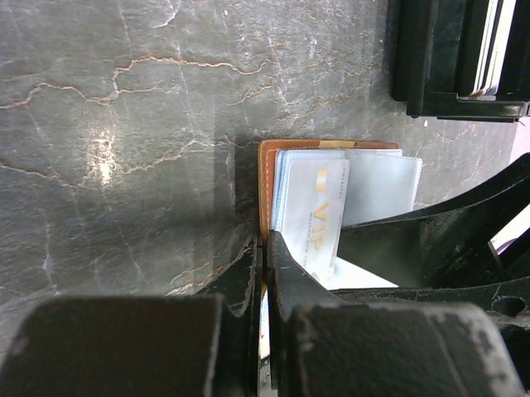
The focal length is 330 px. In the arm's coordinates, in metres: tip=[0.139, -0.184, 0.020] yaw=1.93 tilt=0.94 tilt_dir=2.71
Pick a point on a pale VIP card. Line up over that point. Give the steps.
Pale VIP card: at (315, 182)
Spot straight below the gripper: (242, 233)
Offset right in the picture ≈ 0.034 m
Offset up in the picture ≈ 0.023 m
Picture right, in the arm's axes = (cos(yaw), sin(yaw)) = (cos(1.93), sin(1.93)) = (-0.352, 0.936)
Picture up, in the arm's axes = (-sin(yaw), cos(yaw)) = (-0.936, -0.352)
Move = offset right × picture right + offset up × picture up = 0.034 × (-0.352, 0.936) + 0.023 × (-0.936, -0.352) = (-0.033, 0.024) m
Goal = tip + move = (0.139, -0.184) + (-0.033, 0.024) = (0.106, -0.160) m
Distance to move = √((-0.033)² + 0.024²) = 0.041 m
Lined up to begin with (within 0.02 m)? 0.041 ≥ 0.02, so no
